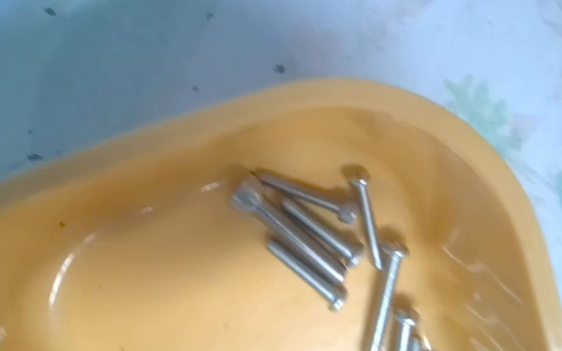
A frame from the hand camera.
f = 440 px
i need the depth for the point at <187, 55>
15.3 cm
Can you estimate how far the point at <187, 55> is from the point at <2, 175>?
7.7 cm
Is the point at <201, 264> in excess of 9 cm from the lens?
yes
